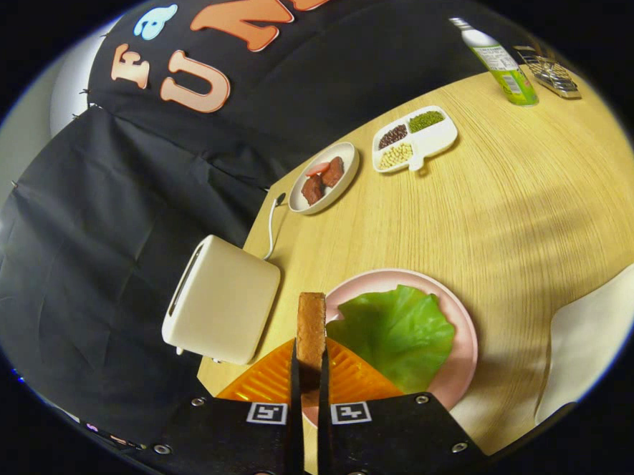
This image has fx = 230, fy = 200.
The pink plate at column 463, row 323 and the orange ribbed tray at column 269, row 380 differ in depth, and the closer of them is the orange ribbed tray.
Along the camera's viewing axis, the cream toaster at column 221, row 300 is 0.332 metres out.
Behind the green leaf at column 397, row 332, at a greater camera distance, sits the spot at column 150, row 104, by 0.512 metres.
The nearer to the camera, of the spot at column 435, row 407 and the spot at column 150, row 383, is the spot at column 435, row 407.
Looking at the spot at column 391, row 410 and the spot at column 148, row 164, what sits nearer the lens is the spot at column 391, row 410.
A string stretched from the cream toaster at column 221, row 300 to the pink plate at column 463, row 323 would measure 0.324 metres.
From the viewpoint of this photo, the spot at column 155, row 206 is 0.885 metres away.
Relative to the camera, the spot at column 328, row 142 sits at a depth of 0.777 metres.
